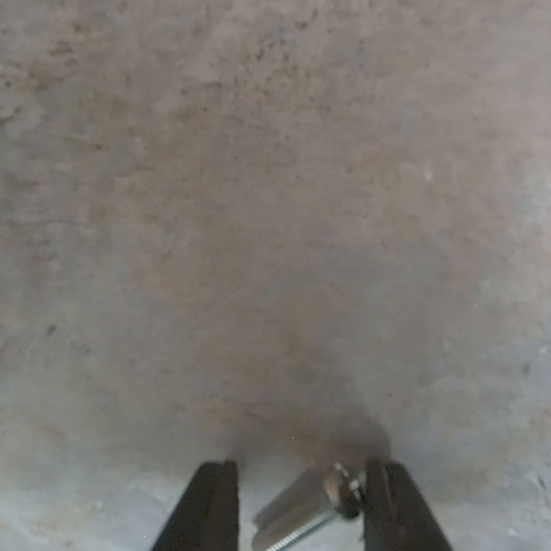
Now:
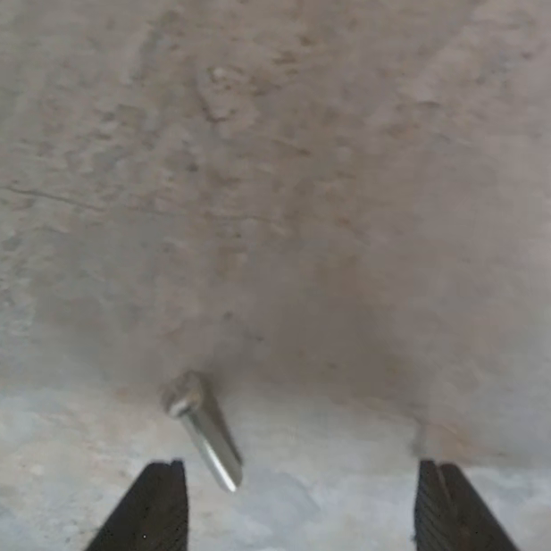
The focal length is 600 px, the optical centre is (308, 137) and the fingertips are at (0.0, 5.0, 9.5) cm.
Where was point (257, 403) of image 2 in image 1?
[97, 419]
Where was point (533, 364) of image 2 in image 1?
[364, 349]
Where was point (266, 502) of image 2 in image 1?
[126, 523]
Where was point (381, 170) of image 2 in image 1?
[179, 158]
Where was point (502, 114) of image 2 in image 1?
[288, 89]
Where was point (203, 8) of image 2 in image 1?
out of view
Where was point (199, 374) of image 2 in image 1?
[33, 395]
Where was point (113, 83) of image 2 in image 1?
out of view
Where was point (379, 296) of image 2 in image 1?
[200, 292]
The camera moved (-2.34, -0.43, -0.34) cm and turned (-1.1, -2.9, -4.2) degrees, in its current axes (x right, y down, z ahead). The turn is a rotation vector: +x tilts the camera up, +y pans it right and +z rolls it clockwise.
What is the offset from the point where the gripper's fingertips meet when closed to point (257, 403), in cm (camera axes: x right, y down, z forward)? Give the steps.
Match in image 1: (97, 419)
Lens distortion: small
With the camera's turn undone = (97, 419) rotated by (1.1, 2.9, 4.2) degrees = (113, 386)
Disparity in x = 113 − 257 = -144 px
Pixels from centre = 113 − 308 = -195 px
Depth = (focal length × move right − pixels from centre × move ahead) ÷ disparity = (600 × (-2.34) − (-195) × (-0.34)) ÷ (-144) = (-1404 − 66.3) ÷ (-144) = -1470.3 ÷ (-144) = 10.2 cm
Right of the camera ≈ -0.9 cm
Down from the camera ≈ 4.2 cm
Offset = (right, down, depth) − fingertips = (-0.9, 4.2, 10.2) − (0.0, 5.0, 9.5) = (-0.9, -0.8, 0.7) cm
Would the fingertips close on that exact spot? maybe
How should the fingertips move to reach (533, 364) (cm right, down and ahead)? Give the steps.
Match in image 1: (364, 349)
Lens distortion: small
With the camera's turn undone = (364, 349) rotated by (1.1, 2.9, 4.2) degrees = (379, 342)
Disparity in x = 379 − 533 = -154 px
Pixels from centre = 379 − 308 = 71 px
Depth = (focal length × move right − pixels from centre × move ahead) ÷ disparity = (600 × (-2.34) − 71 × (-0.34)) ÷ (-154) = (-1404 − (-24.14)) ÷ (-154) = -1379.86 ÷ (-154) = 9.0 cm
Right of the camera ≈ 3.4 cm
Down from the camera ≈ 3.2 cm
Offset = (right, down, depth) − fingertips = (3.4, 3.2, 9.0) − (0.0, 5.0, 9.5) = (3.4, -1.8, -0.5) cm
Would the fingertips close on that exact spot? no
